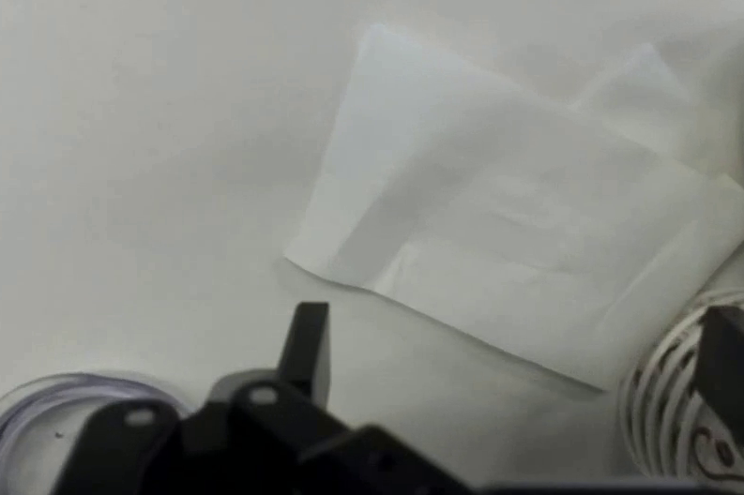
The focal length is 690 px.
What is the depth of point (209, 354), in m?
0.23
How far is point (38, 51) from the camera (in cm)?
20.8
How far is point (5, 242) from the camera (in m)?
0.21
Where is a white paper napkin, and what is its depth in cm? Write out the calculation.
Position in the image: (495, 213)
Edge pixels: (330, 142), (697, 291)
Span in pixels = sqrt((697 - 330)^2 + (291 - 142)^2) = 396 px
True span ≈ 14.1 cm
Depth = focal length * true span / span in pixels = 690 * 14.1 / 396 = 24.6 cm
